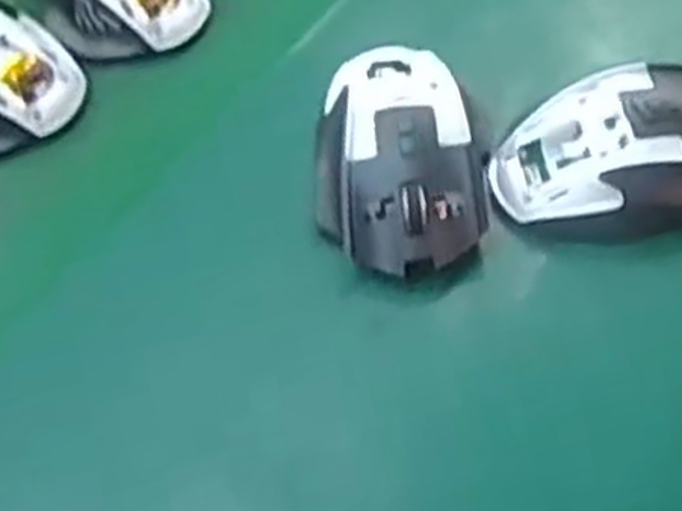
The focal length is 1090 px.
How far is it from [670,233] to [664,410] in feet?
0.245

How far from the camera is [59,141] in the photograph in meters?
0.518

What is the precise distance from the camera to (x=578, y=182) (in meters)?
0.444

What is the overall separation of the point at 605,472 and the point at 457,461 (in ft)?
0.207

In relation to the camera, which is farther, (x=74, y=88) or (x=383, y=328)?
(x=74, y=88)

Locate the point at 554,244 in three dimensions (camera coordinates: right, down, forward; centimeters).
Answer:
(9.1, -0.5, 46.0)

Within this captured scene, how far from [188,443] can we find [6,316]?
96mm

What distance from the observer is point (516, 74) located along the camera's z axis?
1.688ft

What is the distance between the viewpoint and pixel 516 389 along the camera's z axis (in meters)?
0.451

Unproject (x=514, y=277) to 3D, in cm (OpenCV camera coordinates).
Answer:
(7.4, 0.9, 45.8)

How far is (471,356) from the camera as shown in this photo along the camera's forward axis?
45.0 centimetres

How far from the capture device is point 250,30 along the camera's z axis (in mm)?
546

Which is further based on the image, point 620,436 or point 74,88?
point 74,88

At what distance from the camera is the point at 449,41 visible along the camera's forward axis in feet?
1.736

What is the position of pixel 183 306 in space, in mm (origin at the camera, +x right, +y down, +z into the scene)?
(-63, 20, 462)

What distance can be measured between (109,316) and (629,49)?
0.884 feet

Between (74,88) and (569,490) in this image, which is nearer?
(569,490)

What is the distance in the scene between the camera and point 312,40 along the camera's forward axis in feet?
1.769

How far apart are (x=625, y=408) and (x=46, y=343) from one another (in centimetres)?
23.6

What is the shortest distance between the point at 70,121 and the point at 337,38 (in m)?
0.132

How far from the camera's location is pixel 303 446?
427 millimetres
